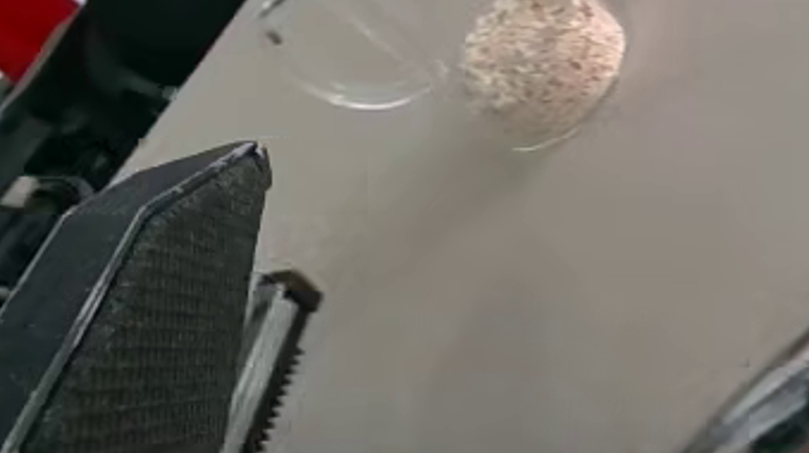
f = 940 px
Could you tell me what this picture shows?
A dark, textured gripper finger reaches over a pale grey surface with a clear round dish or lid and a mound of beige, speckled flakes near the top.
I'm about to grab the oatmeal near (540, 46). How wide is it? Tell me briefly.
Approximately 5.1 centimetres.
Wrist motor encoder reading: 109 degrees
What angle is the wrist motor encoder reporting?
109 degrees
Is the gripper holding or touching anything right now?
Nothing that I can see
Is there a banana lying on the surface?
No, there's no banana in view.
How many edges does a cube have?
Twelve
